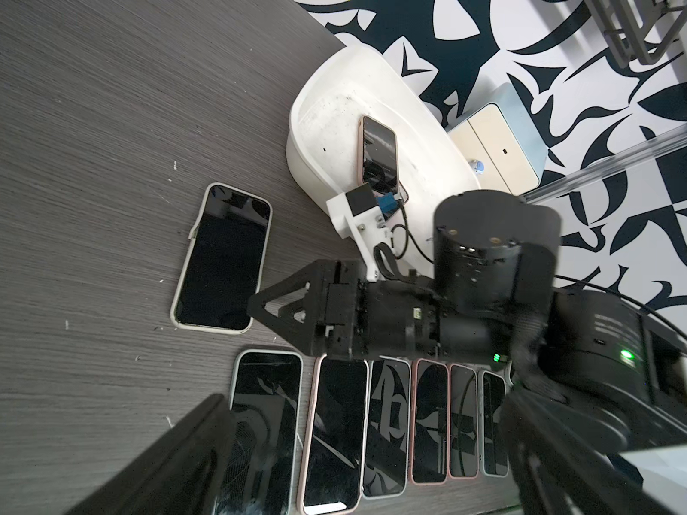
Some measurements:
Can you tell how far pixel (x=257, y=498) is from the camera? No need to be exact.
Approximately 11 inches

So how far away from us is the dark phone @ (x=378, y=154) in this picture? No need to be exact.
Approximately 19 inches

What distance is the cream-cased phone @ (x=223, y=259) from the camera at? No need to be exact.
Approximately 13 inches

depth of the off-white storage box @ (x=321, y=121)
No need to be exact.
Approximately 18 inches

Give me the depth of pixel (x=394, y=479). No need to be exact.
Approximately 14 inches

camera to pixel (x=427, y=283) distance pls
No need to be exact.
Approximately 8 inches

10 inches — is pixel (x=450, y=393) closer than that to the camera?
No

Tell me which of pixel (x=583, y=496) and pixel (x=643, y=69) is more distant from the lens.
Pixel (x=643, y=69)

